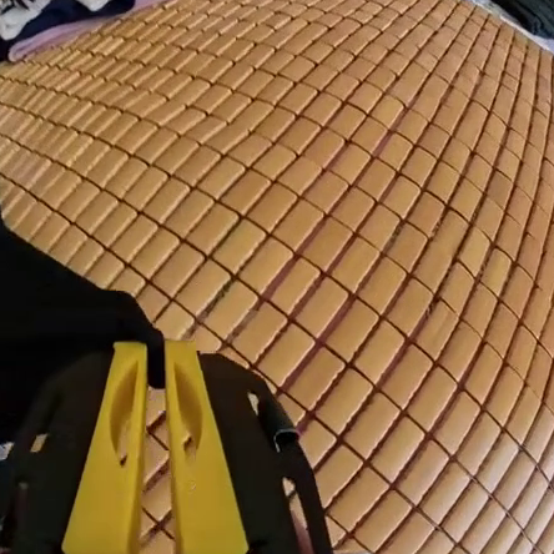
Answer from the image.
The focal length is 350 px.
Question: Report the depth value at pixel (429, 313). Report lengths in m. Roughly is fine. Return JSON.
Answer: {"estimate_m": 0.25}

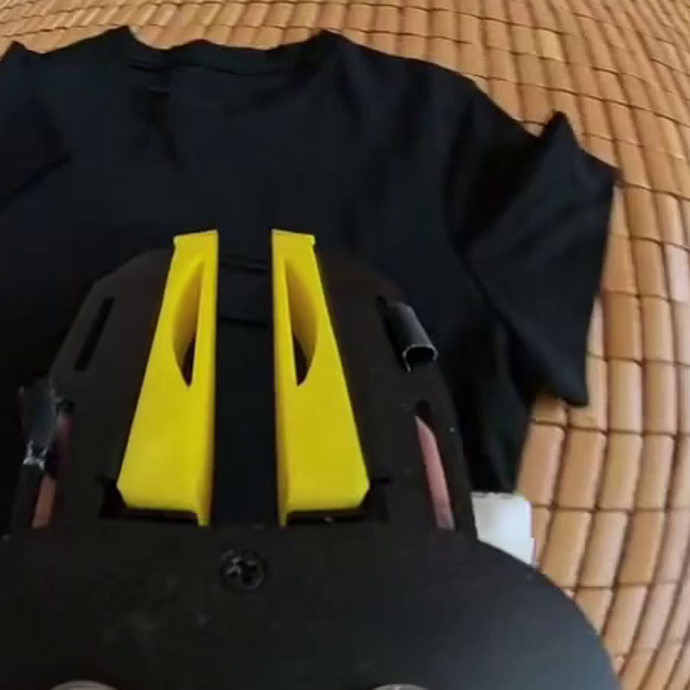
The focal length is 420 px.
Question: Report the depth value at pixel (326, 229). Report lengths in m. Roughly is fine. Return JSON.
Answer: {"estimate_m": 0.24}

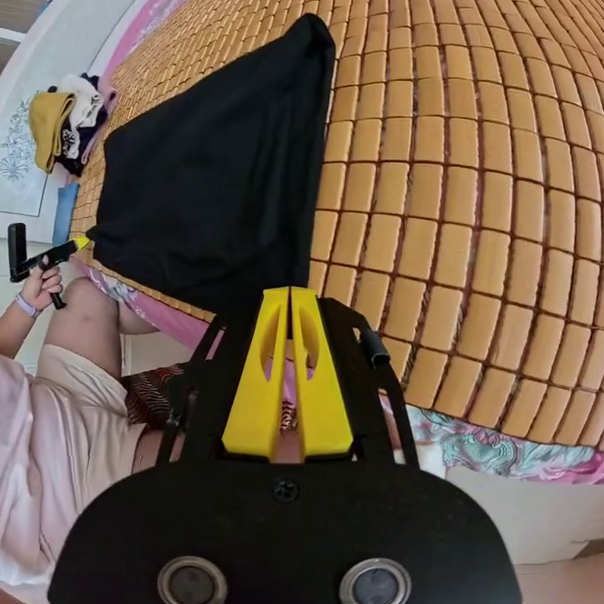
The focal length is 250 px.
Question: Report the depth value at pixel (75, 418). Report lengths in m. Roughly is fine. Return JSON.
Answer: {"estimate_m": 0.27}

